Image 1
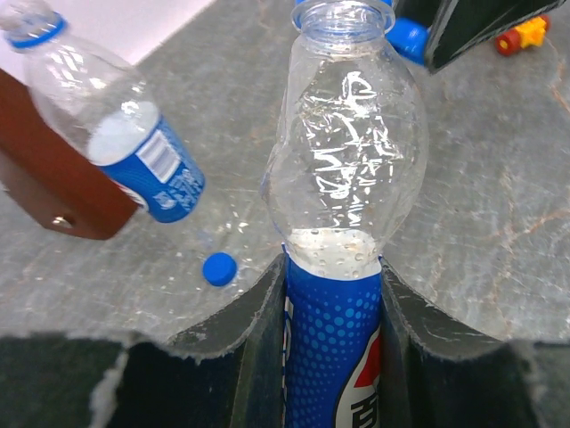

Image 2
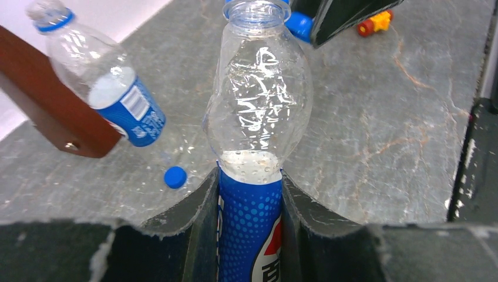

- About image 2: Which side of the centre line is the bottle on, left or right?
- left
